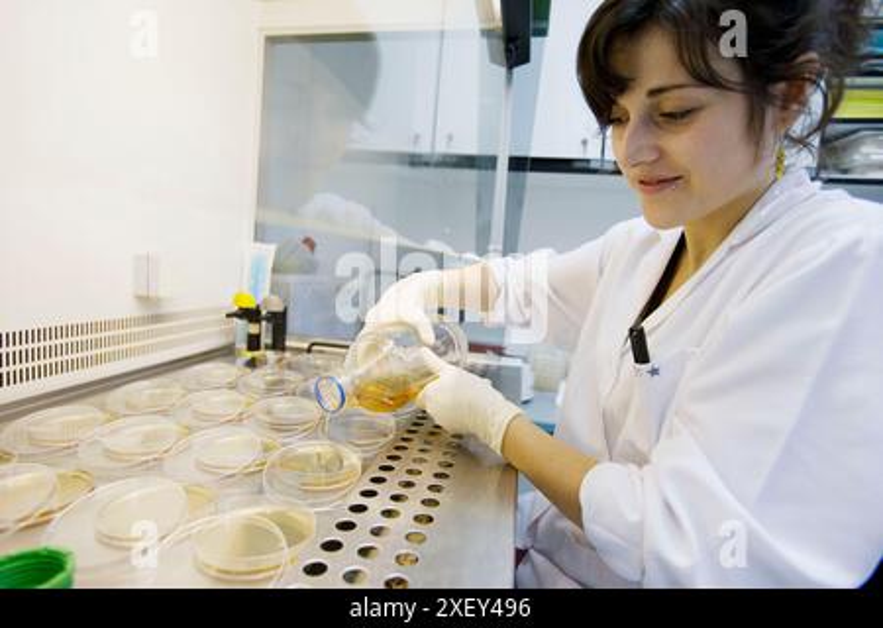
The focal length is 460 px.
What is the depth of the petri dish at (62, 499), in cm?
55.6
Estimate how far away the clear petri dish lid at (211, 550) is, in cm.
46.9
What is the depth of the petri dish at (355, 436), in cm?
81.3
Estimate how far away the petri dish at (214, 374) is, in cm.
99.6
